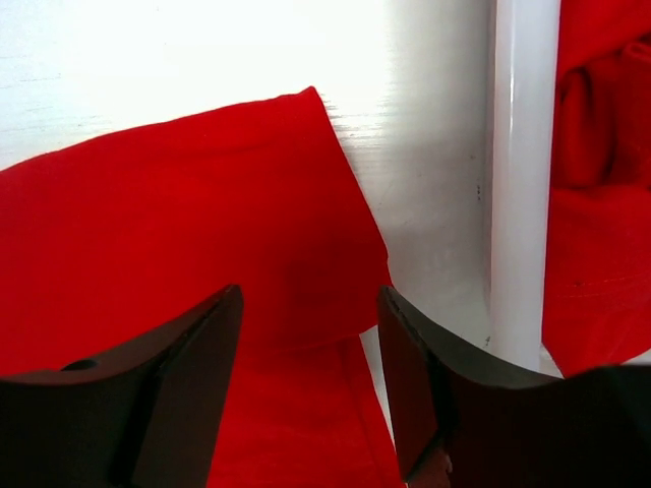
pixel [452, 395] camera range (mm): 64
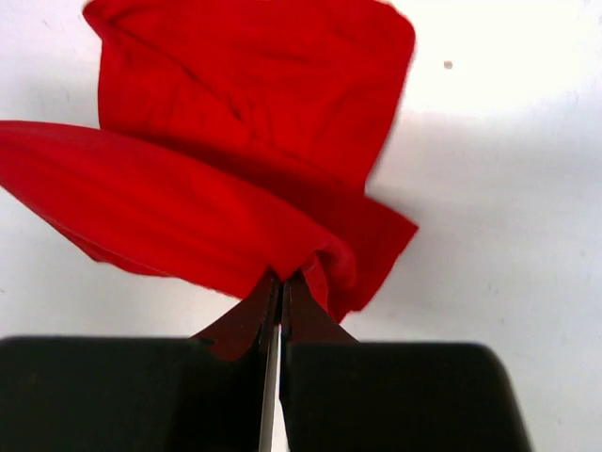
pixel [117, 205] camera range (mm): 174
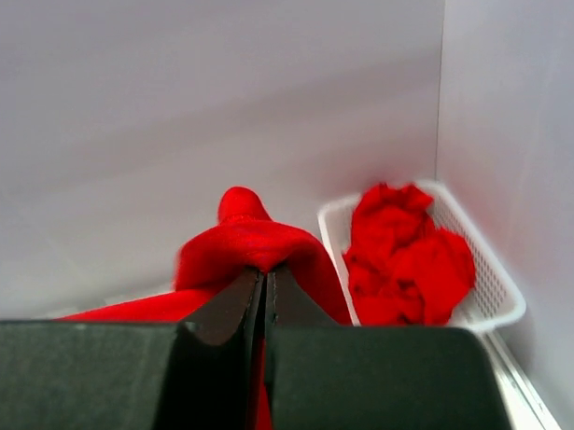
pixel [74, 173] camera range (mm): 659
